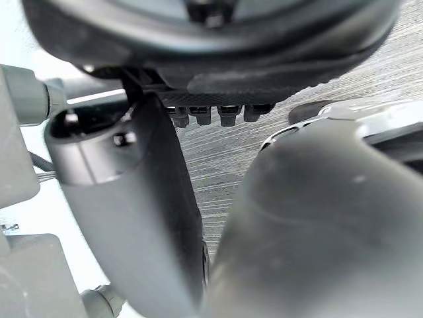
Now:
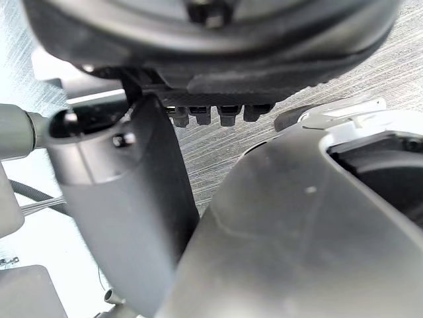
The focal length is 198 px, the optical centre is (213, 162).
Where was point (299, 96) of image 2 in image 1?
[317, 91]
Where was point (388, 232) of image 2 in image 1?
out of view
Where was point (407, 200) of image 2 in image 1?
out of view
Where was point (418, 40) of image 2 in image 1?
out of view
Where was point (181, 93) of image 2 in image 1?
on the gripper
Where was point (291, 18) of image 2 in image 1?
on the gripper
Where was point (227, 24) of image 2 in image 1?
on the gripper
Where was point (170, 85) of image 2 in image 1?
on the gripper
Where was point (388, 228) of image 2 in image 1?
out of view
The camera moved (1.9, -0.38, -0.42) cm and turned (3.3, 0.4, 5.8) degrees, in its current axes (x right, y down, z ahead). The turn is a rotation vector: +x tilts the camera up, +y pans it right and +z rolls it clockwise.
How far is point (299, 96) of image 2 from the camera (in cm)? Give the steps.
Match in image 1: (317, 91)
Lens distortion: small
Corrected for the turn = (317, 91) rotated by (-3.3, -0.4, -5.8) degrees = (306, 94)
Disparity in x = 306 − 299 = 7 px, too small to triangulate
Estimated depth ≈ 55.7 cm
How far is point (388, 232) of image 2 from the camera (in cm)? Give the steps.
Match in image 1: out of view, so can't triangulate
Estimated depth ≈ 5.0 cm
